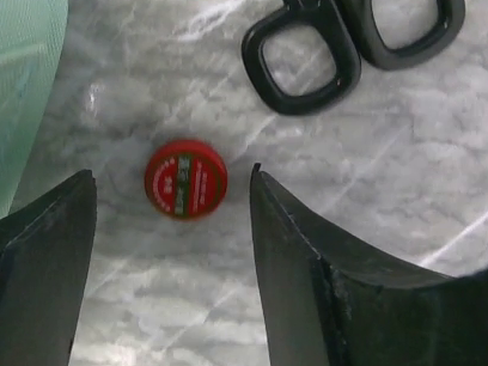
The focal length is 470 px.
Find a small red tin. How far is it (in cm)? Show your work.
Position in the image: (185, 174)
Opposite edges: (145, 180), (226, 180)
Span in pixels = 226 - 145 = 81 px
Actual span ≈ 2.5 cm
Distance = focal length * actual span / span in pixels = 470 * 2.5 / 81 = 14.5 cm
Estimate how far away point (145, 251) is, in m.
0.16
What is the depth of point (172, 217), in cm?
15.0
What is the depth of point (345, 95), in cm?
14.0
